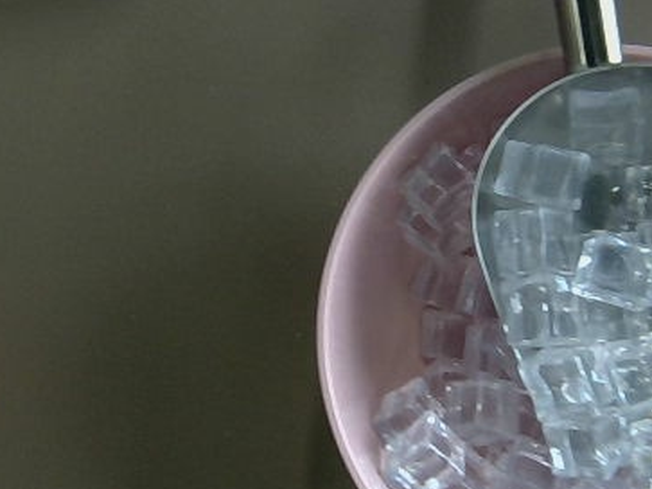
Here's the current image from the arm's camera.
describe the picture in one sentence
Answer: A pink bowl on a dark brownish surface, cut off by the right edge of the frame, holds clear ice-like cubes with a metal scoop full of them resting inside.
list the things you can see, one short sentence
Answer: A pink bowl, clear ice-like cubes and a metal scoop are in view on a dark surface.
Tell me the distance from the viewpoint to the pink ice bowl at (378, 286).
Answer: ~12.7 inches
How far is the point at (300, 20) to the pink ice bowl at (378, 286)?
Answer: ~5.6 inches
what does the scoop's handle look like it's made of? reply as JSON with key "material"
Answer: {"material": "metal"}
